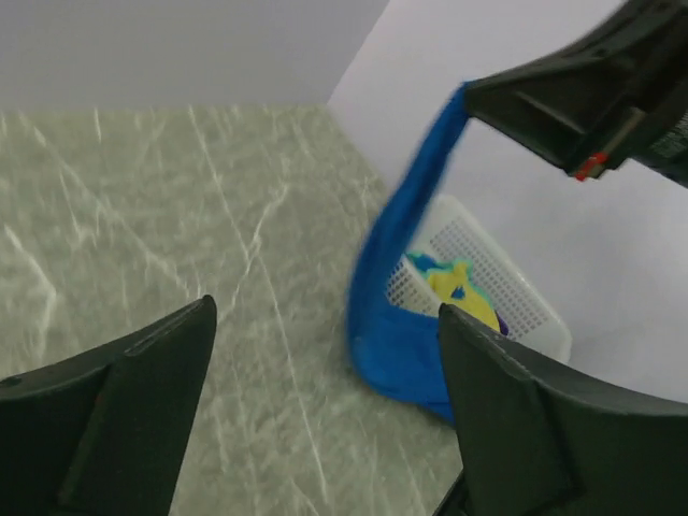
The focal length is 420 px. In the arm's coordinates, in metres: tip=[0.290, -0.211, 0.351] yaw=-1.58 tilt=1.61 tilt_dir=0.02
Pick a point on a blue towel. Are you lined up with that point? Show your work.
Blue towel: pixel (390, 362)
Spot straight below the gripper: (134, 500)
Error right in the picture ≈ 0.256 m
Error up in the picture ≈ 0.189 m
Picture right, in the arm's axes = (cos(yaw), sin(yaw)) = (cos(-1.58), sin(-1.58)) = (-0.009, -1.000)
Picture up, in the arm's axes = (-sin(yaw), cos(yaw)) = (1.000, -0.009)
Move = error right × picture right + error up × picture up = 0.256 × (-0.009, -1.000) + 0.189 × (1.000, -0.009) = (0.187, -0.258) m
Target = tip + move = (0.290, -0.211) + (0.187, -0.258) = (0.477, -0.469) m
Distance to move = √(0.187² + (-0.258)²) = 0.319 m
Lined up (within 0.02 m)? 0.319 ≥ 0.02, so no
